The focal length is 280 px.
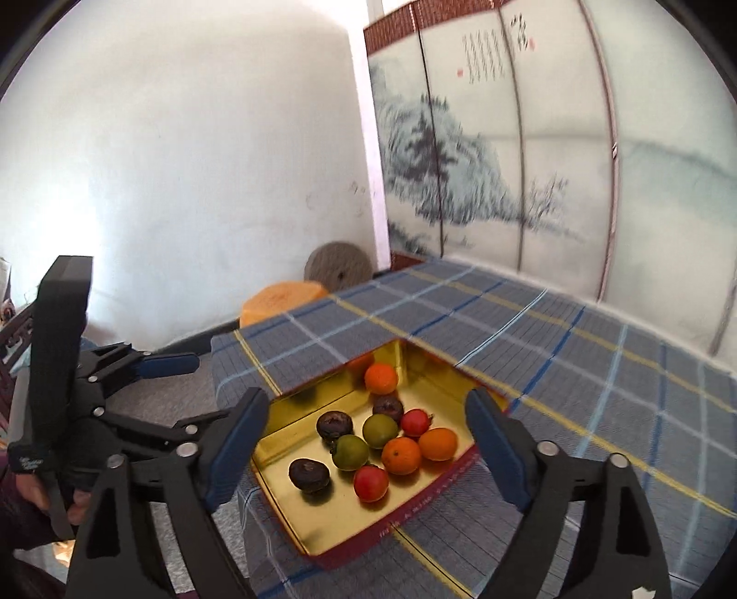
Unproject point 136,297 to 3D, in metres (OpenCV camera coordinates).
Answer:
(-1.361, -0.097, 1.276)

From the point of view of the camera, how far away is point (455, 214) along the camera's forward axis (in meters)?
1.369

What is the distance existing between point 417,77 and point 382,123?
0.414 m

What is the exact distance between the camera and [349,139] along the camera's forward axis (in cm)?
160.5

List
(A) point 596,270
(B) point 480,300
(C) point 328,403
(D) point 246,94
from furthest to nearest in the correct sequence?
(D) point 246,94
(A) point 596,270
(B) point 480,300
(C) point 328,403

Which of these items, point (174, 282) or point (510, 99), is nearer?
point (510, 99)

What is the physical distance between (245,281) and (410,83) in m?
1.528

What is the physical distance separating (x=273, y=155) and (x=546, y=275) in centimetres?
155.3

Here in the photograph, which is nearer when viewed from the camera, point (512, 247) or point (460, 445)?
point (460, 445)

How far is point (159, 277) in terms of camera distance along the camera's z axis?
52.19 inches

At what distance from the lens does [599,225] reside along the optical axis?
0.655m

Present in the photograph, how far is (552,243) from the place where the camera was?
909 mm

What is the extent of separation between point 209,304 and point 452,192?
1.525m

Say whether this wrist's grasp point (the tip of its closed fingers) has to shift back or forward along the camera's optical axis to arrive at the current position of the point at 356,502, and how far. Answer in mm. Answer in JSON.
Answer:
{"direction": "forward", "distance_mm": 93}

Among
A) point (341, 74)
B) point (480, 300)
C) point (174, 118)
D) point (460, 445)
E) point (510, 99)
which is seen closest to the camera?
point (460, 445)

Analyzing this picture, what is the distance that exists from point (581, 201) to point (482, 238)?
0.601 meters

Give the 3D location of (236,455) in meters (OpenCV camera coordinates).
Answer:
(-0.044, 0.048, 0.081)

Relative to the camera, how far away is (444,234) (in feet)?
4.890

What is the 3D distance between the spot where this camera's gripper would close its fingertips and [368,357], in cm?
22.1

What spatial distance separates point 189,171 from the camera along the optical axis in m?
1.206

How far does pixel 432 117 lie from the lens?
119.6 centimetres

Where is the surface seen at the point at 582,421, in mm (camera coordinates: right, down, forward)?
(259, 129, 248)

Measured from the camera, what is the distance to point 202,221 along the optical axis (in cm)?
136.0

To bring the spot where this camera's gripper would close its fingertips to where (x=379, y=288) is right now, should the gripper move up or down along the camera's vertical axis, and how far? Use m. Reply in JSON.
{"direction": "up", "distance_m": 0.093}

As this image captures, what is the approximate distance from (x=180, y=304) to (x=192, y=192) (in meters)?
0.666

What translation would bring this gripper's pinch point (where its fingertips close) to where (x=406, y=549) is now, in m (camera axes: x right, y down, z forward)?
(0.032, 0.159, 0.045)

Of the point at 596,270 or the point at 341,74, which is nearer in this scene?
the point at 596,270
